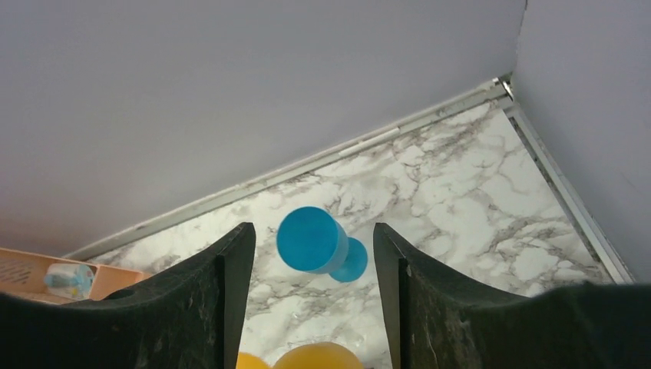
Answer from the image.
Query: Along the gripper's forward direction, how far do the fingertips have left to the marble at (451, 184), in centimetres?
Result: 27.2 centimetres in the pointing direction.
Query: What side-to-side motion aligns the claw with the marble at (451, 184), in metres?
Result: I'd say 0.208 metres right.
